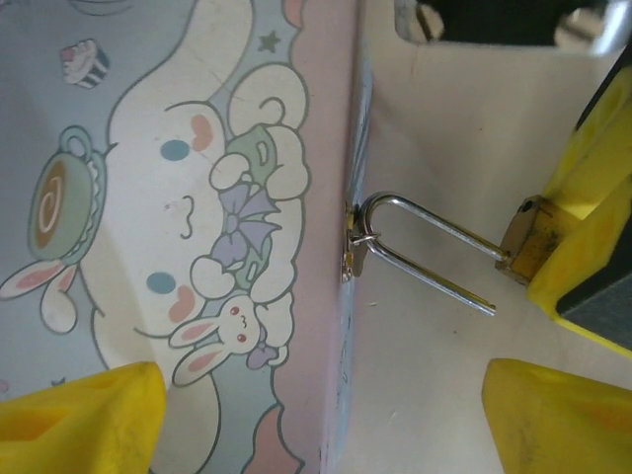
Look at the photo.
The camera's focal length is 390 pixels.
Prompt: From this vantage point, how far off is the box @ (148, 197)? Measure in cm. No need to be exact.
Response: Approximately 9 centimeters.

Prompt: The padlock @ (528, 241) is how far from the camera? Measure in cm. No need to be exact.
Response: Approximately 13 centimeters.

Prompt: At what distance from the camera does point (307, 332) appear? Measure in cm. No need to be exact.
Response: Approximately 9 centimeters.

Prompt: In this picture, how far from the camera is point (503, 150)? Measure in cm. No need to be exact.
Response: Approximately 15 centimeters.

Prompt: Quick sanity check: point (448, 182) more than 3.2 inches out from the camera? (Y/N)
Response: Y.

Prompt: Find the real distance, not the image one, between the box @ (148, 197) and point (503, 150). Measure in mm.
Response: Approximately 131 millimeters.

